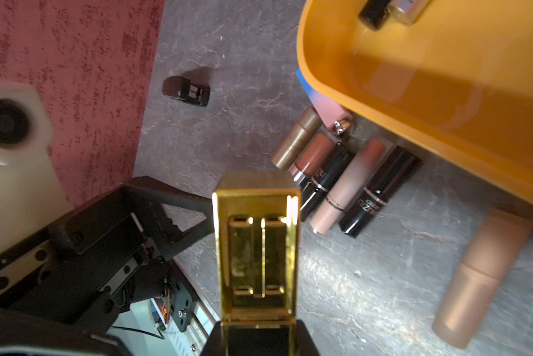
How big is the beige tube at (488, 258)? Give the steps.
Physical size ≈ 8.4 cm
Opposite edges: (444, 340), (513, 214)
Size in the image = √((513 - 444)² + (340 - 214)²) = 144 px
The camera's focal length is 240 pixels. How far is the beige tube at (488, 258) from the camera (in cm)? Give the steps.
Distance = focal length · physical size / size in the image = 240 · 8.4 / 144 = 14.0 cm
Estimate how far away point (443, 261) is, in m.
0.173
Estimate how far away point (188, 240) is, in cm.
18.7
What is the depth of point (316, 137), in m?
0.225
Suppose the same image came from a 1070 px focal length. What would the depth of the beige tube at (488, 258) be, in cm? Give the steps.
Distance = focal length · physical size / size in the image = 1070 · 8.4 / 144 = 62.4 cm
